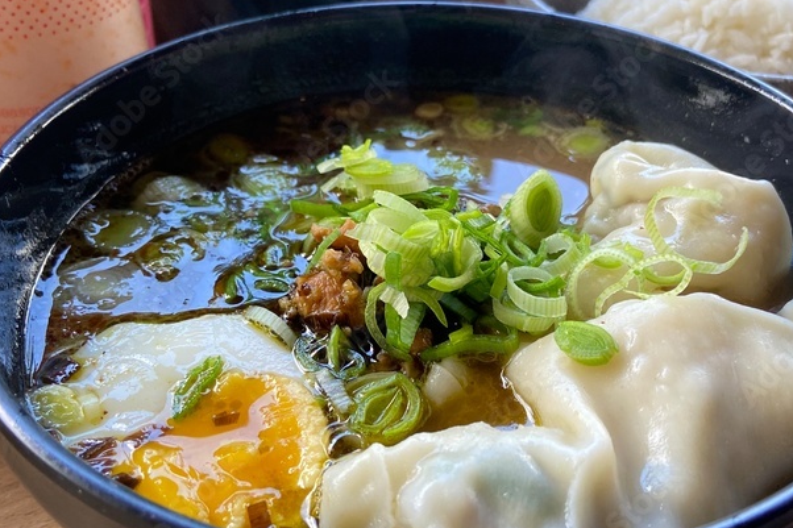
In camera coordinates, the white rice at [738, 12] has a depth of 362 mm.
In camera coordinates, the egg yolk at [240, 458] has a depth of 246 mm.
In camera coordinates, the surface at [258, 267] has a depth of 291 mm.
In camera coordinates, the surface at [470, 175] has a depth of 325 mm.
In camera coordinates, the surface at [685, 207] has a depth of 283 mm.
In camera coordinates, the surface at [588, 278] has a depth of 272 mm.
